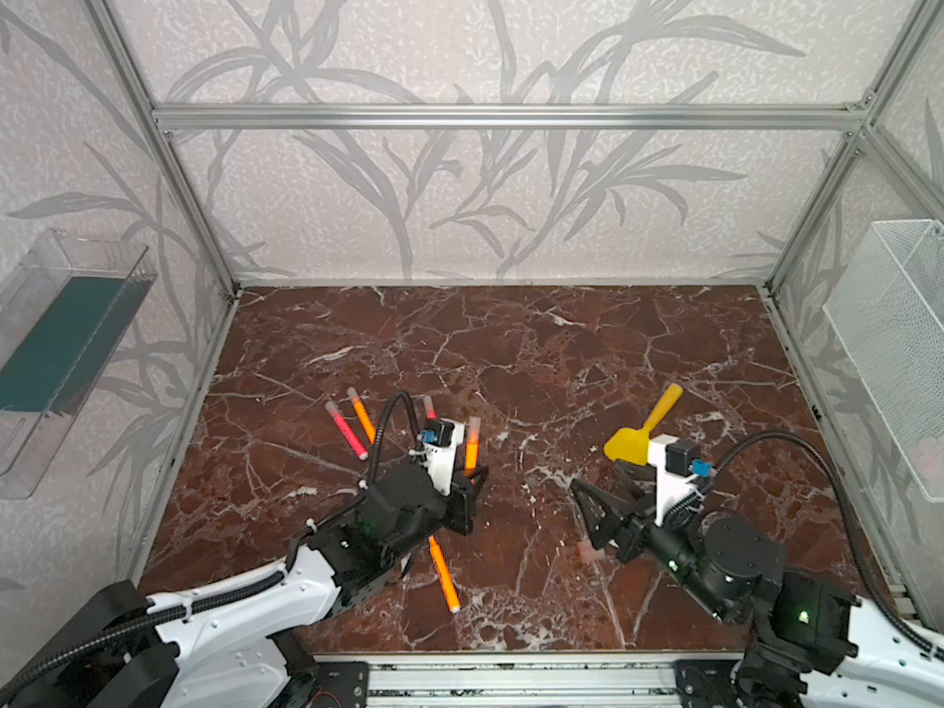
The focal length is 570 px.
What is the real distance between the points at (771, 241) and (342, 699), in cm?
112.9
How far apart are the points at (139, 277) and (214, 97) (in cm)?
37.0
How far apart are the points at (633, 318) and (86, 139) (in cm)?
99.3
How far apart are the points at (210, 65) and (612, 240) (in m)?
0.799
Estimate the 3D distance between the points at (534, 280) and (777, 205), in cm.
50.4
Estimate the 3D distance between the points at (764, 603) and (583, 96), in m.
0.785
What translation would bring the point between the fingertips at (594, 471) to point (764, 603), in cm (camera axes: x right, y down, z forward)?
12.4, 8.2, -17.5
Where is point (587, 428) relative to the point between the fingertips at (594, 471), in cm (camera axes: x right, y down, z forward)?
5.0, -0.2, 30.6
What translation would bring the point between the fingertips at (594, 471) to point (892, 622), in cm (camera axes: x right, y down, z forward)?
23.6, 9.4, -18.6
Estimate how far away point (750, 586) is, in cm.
54.0
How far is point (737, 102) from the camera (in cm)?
97.8
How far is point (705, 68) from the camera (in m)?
0.931
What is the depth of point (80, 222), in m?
0.830
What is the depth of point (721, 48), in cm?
91.0
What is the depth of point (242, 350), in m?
1.133
